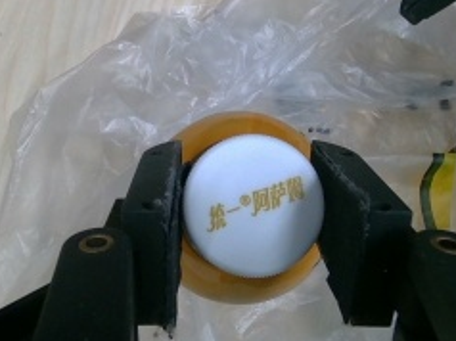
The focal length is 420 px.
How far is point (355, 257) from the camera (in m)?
0.08
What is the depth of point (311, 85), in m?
0.24
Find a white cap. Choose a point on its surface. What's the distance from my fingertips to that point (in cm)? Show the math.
Where the fingertips would meet: pixel (246, 177), depth ≈ 11.4 cm
White cap: pixel (253, 192), depth ≈ 9.1 cm
Forward = object depth - fingertip depth = 9.1 - 11.4 = -2.3 cm
Right of the fingertips ≈ 0.0 cm
Down from the fingertips ≈ 0.2 cm
Straight-line distance = √(forward² + right² + down²) = √((-2.3)² + 0.0² + 0.2²) = 2.3 cm
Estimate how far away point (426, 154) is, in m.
0.24
